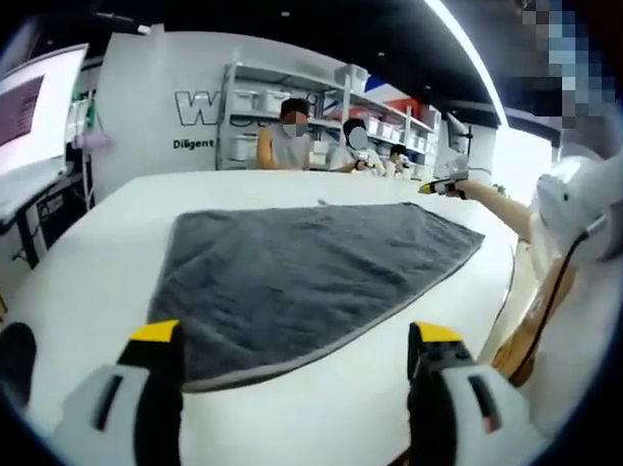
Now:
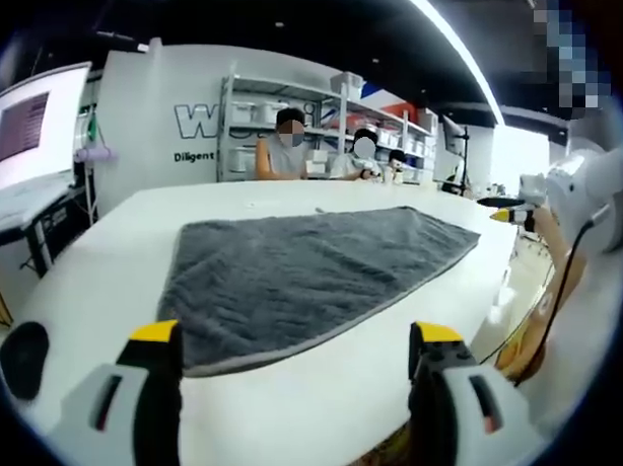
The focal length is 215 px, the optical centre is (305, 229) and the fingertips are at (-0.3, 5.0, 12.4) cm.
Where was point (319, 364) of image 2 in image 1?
[327, 377]
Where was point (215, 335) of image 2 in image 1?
[212, 343]
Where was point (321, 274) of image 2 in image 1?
[326, 272]
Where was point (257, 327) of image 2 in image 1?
[258, 334]
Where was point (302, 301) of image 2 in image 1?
[308, 303]
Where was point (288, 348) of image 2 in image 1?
[294, 360]
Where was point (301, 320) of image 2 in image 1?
[307, 326]
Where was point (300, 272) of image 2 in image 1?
[304, 269]
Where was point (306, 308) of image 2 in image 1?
[312, 312]
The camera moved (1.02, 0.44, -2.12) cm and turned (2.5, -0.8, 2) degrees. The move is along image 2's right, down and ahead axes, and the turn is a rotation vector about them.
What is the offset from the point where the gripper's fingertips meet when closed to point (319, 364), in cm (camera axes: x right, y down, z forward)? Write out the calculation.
Match in image 1: (327, 377)
Lens distortion: too large to triangulate
Depth by eye ≈ 13.9 cm
Right of the camera ≈ 1.0 cm
Down from the camera ≈ 10.2 cm
Offset = (right, down, depth) - fingertips = (1.0, 10.2, 13.9) - (-0.3, 5.0, 12.4) = (1.3, 5.2, 1.5) cm
If I closed now, would that point be between the fingertips? no
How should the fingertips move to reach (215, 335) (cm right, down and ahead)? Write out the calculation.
Match in image 1: (212, 343)
Lens distortion: too large to triangulate
Depth by eye ≈ 14.8 cm
Right of the camera ≈ -7.3 cm
Down from the camera ≈ 8.6 cm
Offset = (right, down, depth) - fingertips = (-7.3, 8.6, 14.8) - (-0.3, 5.0, 12.4) = (-7.0, 3.6, 2.4) cm
If I closed now, would that point be between the fingertips? no
